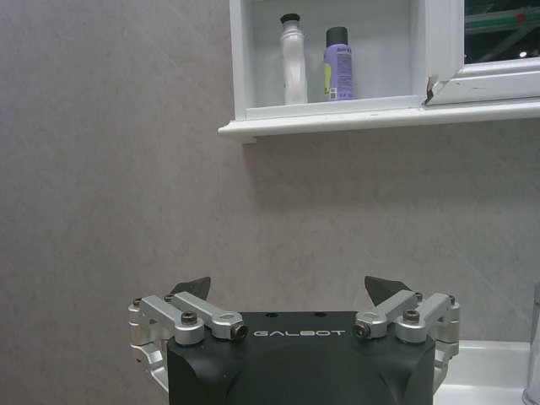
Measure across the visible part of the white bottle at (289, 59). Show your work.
True size: about 3.3 cm
Opposite edges: (282, 60), (304, 58)
Size in pixels = sqrt((304 - 282)^2 + (60 - 58)^2) = 22 px
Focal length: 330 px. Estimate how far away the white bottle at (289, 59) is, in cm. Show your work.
Distance from the camera = focal length * true size / size in pixels = 330 * 3.3 / 22 = 49.5 cm
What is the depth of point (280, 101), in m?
0.580
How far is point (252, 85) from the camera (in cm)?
54.2
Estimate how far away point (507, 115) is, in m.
0.420
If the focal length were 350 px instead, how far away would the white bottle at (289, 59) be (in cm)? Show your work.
Distance from the camera = focal length * true size / size in pixels = 350 * 3.3 / 22 = 52.5 cm
